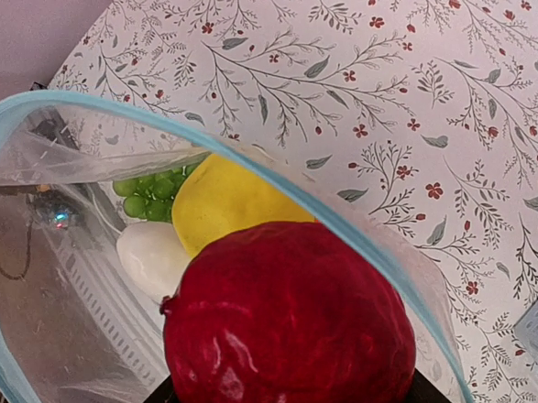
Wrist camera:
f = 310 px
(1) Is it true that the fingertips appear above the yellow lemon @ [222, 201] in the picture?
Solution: no
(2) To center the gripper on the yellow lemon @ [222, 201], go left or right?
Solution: left
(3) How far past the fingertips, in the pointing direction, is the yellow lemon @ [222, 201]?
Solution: roughly 6.7 centimetres
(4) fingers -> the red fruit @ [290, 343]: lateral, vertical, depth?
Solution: 0.1 centimetres left, 3.9 centimetres up, 1.9 centimetres back
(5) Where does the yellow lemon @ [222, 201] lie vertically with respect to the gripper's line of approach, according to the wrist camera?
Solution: 3.5 centimetres up
